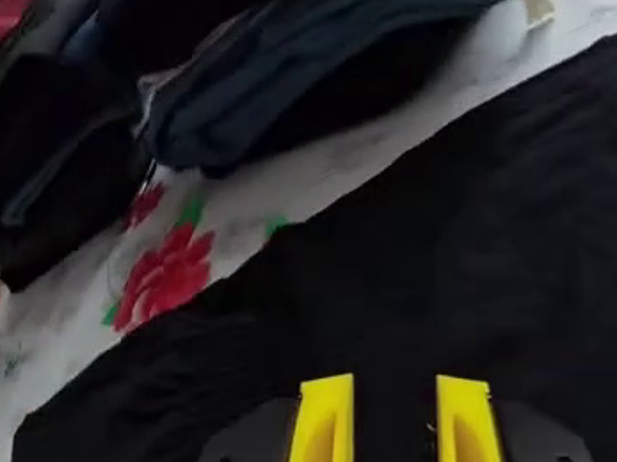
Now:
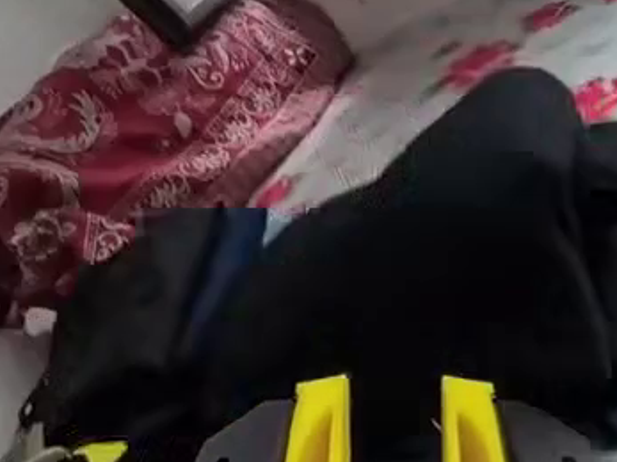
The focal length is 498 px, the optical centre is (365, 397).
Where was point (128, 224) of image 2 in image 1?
hidden
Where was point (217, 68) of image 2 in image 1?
out of view
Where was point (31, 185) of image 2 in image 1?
out of view
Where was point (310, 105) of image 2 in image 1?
out of view
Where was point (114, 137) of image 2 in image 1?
out of view
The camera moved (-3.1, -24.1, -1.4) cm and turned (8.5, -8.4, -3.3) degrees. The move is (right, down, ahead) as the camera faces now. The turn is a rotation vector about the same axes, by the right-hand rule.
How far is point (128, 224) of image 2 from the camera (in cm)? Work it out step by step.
Same point in image 1: hidden, so can't triangulate
Depth: about 98.7 cm
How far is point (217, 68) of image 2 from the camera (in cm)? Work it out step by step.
Same point in image 1: out of view, so can't triangulate
Depth: about 108.4 cm
